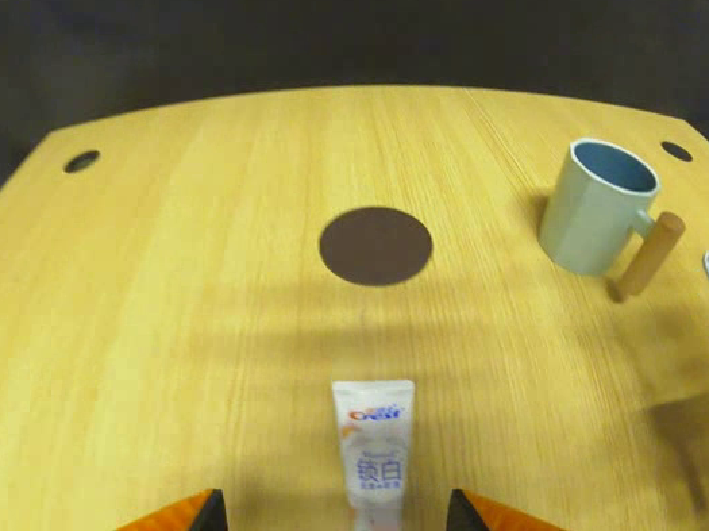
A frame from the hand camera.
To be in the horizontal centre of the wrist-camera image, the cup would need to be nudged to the left.
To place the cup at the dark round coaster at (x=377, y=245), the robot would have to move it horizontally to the left in the image.
